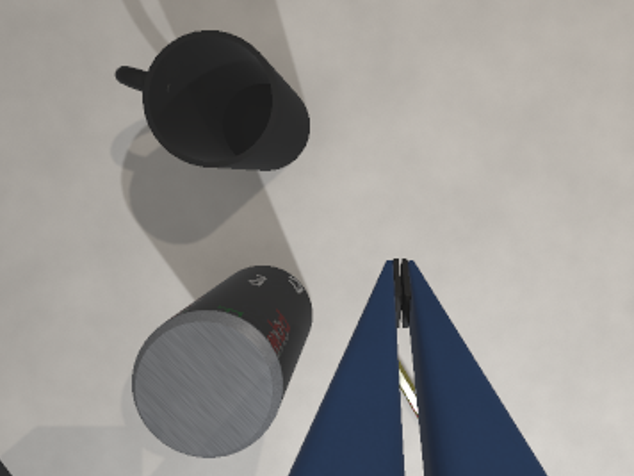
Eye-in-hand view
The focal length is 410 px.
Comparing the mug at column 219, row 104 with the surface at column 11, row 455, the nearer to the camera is the mug at column 219, row 104.
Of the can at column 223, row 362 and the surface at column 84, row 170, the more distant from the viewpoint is the surface at column 84, row 170.
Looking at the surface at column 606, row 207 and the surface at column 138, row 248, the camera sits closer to the surface at column 606, row 207.
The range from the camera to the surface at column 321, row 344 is 31.8 cm.
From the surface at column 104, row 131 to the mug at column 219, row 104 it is 9.4 cm.
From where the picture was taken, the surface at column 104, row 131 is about 31.6 cm away.
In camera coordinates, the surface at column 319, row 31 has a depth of 28.3 cm.
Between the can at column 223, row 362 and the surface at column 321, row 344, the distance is 12.1 cm.
